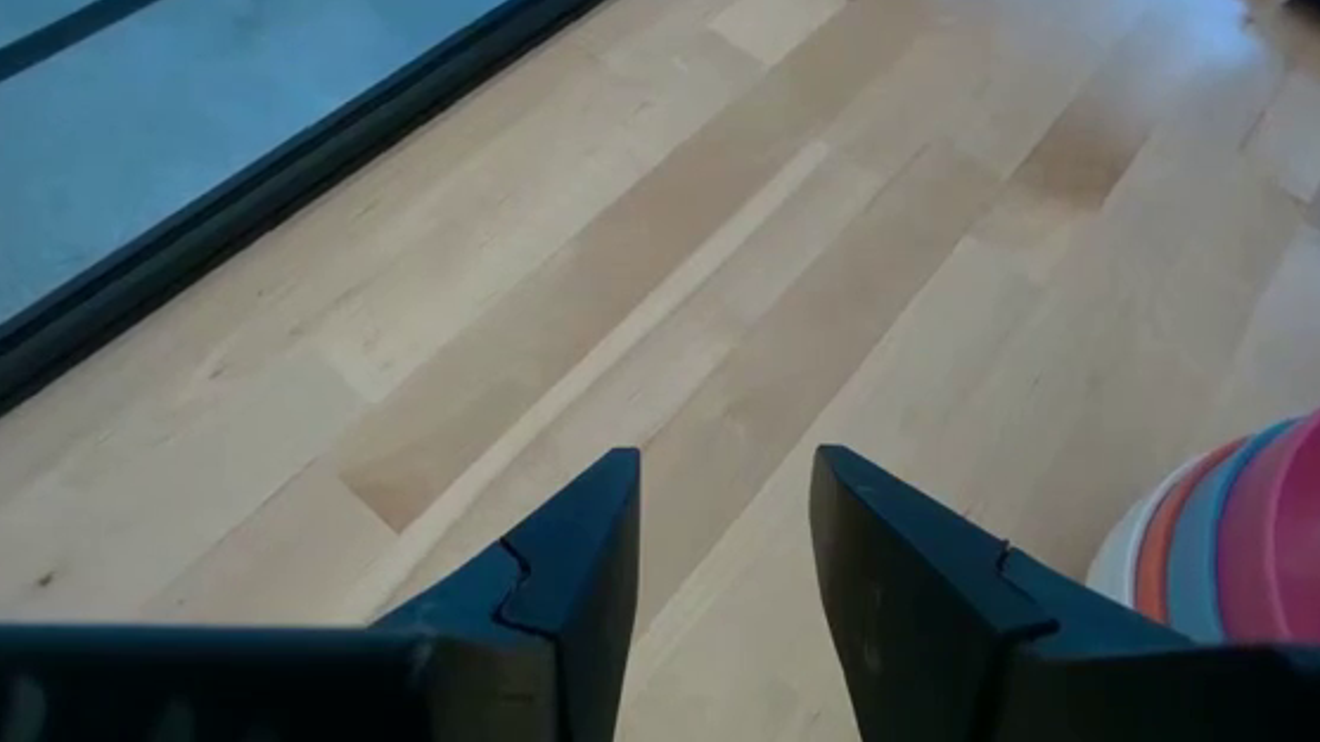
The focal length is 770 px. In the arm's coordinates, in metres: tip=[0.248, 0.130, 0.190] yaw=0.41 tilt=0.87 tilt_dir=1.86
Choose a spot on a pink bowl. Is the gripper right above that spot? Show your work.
Pink bowl: at (1316, 513)
Where the gripper would land: (609, 663)
Offset right in the picture ≈ 0.203 m
Offset up in the picture ≈ 0.032 m
Picture right, in the arm's axes = (cos(yaw), sin(yaw)) = (cos(0.41), sin(0.41)) = (0.917, 0.399)
Picture up, in the arm's axes = (-sin(yaw), cos(yaw)) = (-0.399, 0.917)
Move = offset right * picture right + offset up * picture up = 0.203 * (0.917, 0.399) + 0.032 * (-0.399, 0.917) = (0.173, 0.110) m
Goal = tip + move = (0.248, 0.130) + (0.173, 0.110) = (0.421, 0.240) m
Distance to move = sqrt(0.173^2 + 0.110^2) = 0.205 m
Lined up (within 0.02 m)? 0.205 >= 0.02, so no
